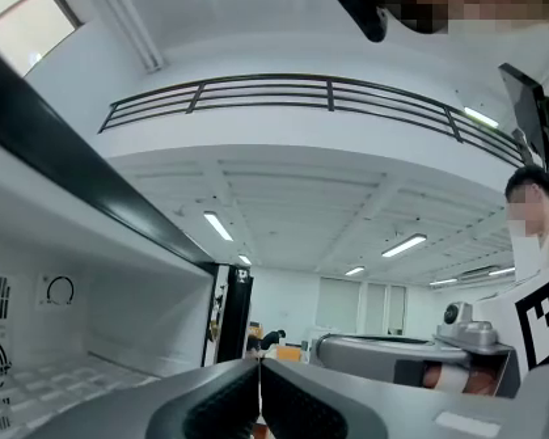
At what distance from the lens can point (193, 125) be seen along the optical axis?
185.6cm

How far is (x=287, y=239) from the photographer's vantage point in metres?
4.258

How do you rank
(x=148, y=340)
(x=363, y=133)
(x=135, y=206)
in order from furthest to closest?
1. (x=363, y=133)
2. (x=148, y=340)
3. (x=135, y=206)

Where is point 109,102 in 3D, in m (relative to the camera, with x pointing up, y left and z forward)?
(1.975, 2.482, 2.386)

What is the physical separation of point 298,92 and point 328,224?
206.7 centimetres

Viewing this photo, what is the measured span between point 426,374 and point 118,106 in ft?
13.124

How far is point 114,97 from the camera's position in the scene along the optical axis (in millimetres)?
2465

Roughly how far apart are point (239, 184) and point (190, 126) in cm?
101.0

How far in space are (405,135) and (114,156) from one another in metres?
2.946

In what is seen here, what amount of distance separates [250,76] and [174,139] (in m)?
1.304

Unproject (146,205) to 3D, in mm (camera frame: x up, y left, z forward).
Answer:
(11, 72, 100)

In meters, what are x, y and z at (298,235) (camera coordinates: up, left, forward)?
(-0.310, -0.478, 3.995)

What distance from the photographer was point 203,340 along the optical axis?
21.8 cm

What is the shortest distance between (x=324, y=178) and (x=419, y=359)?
7.814 ft

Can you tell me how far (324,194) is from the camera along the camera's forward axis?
2.643 metres

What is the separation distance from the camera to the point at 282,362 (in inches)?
3.46

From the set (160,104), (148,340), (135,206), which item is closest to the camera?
(135,206)

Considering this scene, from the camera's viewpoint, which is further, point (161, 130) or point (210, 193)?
point (210, 193)

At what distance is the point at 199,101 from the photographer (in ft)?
7.290

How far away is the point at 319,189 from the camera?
8.379 ft

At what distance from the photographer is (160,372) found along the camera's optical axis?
0.187 meters

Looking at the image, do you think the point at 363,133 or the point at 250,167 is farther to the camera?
the point at 250,167
